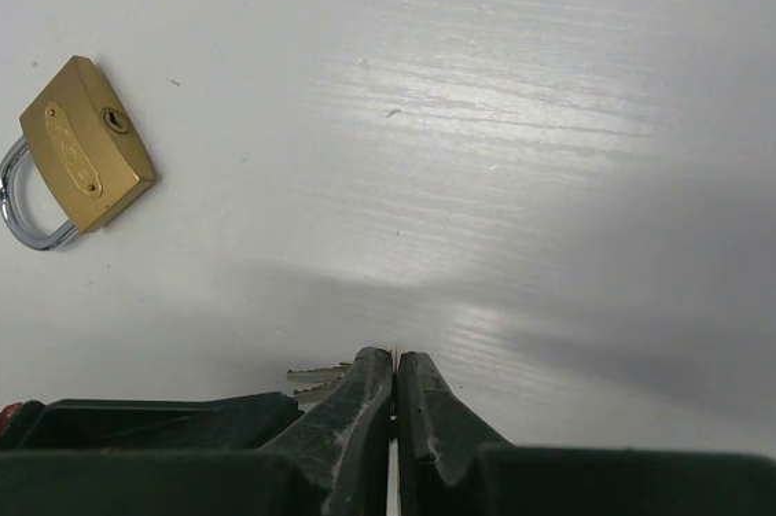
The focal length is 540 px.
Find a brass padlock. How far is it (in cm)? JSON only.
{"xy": [83, 143], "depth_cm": 24.6}
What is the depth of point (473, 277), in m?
0.21
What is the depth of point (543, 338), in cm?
20.4
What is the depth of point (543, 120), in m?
0.19
